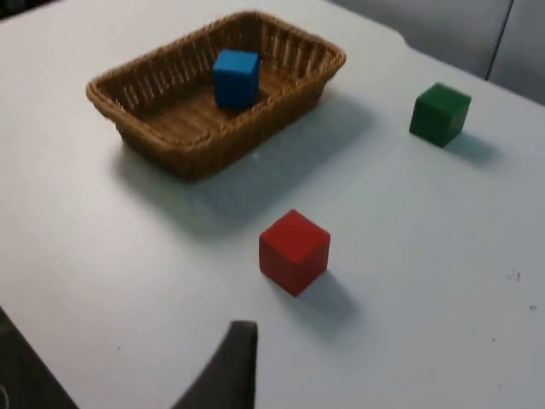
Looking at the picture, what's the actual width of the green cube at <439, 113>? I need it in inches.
2.7

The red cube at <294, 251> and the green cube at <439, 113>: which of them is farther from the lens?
green cube

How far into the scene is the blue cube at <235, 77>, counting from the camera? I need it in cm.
65.6

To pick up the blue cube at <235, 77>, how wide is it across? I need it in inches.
2.3

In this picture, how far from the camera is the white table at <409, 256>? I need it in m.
0.535

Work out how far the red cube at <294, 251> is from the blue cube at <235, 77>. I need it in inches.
11.2

